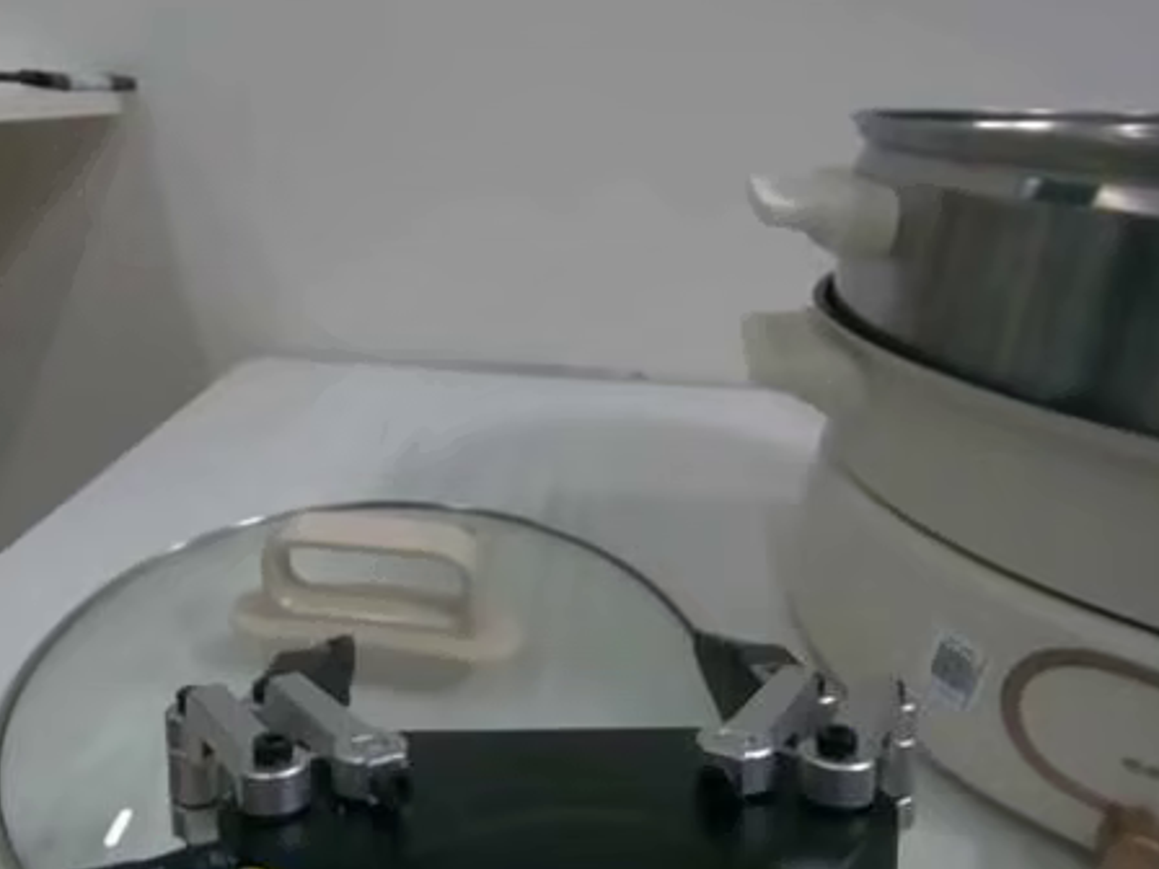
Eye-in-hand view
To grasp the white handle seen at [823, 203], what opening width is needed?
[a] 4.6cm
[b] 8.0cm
a

